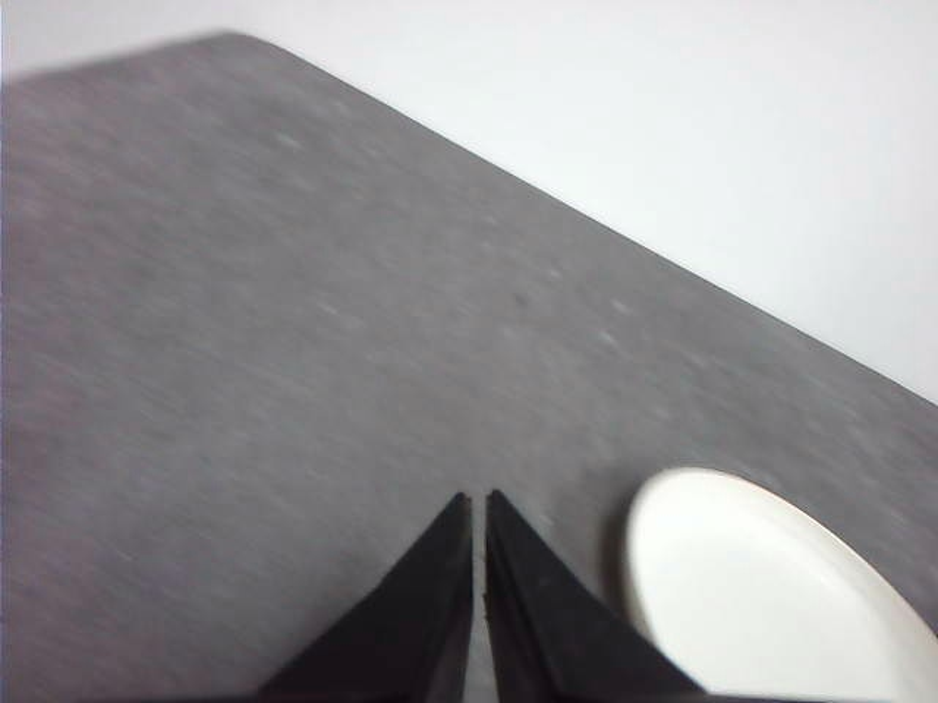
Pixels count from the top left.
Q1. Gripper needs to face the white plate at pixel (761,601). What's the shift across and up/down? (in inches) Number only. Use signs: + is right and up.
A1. [5.5, -6.4]

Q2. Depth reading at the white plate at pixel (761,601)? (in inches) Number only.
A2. 13.2

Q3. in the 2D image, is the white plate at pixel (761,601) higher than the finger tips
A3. no

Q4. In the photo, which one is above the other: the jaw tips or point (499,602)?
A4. the jaw tips

